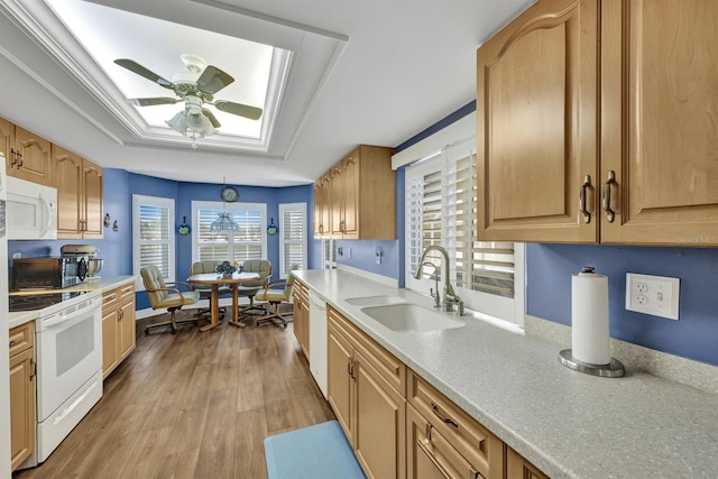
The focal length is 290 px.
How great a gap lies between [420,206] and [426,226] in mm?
215

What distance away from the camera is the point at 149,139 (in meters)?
2.77

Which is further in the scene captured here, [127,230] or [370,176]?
[127,230]

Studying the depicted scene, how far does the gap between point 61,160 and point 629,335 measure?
4228 mm

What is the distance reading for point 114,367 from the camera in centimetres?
272

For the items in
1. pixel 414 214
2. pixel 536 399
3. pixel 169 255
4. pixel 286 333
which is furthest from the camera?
pixel 169 255

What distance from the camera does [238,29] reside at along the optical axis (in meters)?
1.21

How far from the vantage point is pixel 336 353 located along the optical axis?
1930 millimetres

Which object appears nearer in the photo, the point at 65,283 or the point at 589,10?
the point at 589,10

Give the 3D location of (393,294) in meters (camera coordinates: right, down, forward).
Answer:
(0.27, 0.43, 2.27)

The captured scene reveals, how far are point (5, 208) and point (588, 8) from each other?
2447 mm

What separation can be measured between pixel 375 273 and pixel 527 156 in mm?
2238

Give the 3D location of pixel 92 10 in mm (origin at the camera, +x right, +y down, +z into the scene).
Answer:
(-1337, -1148, 1440)

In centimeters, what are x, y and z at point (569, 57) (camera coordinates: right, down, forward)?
(62, -54, 85)

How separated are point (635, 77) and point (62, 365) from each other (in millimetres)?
3119

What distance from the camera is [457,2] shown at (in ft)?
3.38

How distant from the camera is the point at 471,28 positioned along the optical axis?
1.15 metres

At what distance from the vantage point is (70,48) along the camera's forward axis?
155 cm

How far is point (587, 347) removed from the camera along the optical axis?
0.93 metres

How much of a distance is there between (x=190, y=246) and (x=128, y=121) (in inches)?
137

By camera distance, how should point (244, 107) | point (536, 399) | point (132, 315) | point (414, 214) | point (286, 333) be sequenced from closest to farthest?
point (536, 399) → point (244, 107) → point (414, 214) → point (132, 315) → point (286, 333)

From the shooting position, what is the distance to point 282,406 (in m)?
2.27

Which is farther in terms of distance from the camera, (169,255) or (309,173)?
(169,255)
